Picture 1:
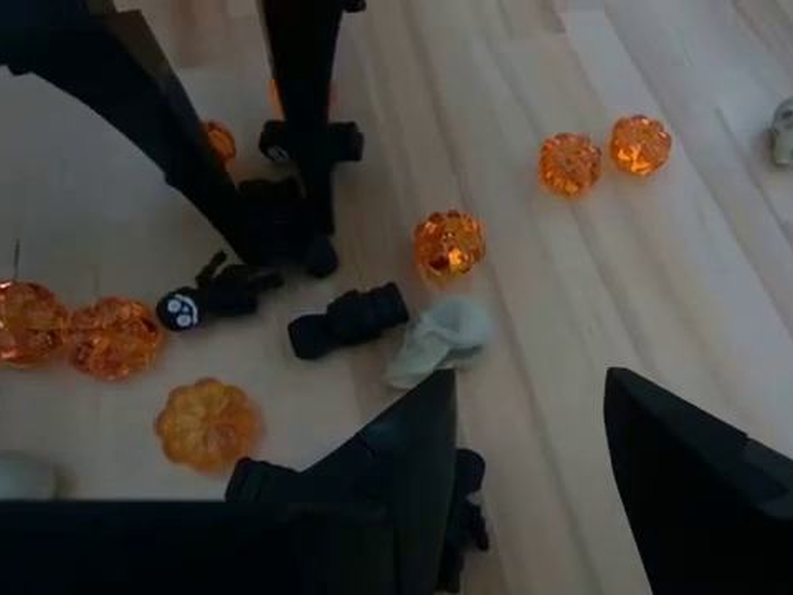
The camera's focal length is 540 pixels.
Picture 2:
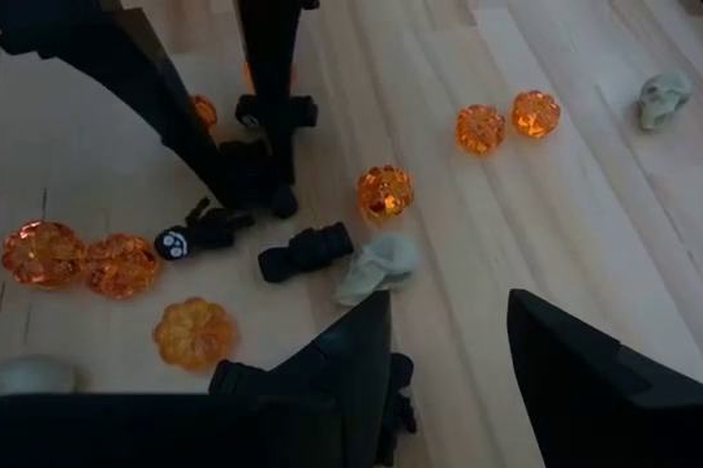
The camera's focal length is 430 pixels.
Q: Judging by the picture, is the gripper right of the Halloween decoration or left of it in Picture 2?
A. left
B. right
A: B.
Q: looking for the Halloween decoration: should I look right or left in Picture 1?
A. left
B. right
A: A.
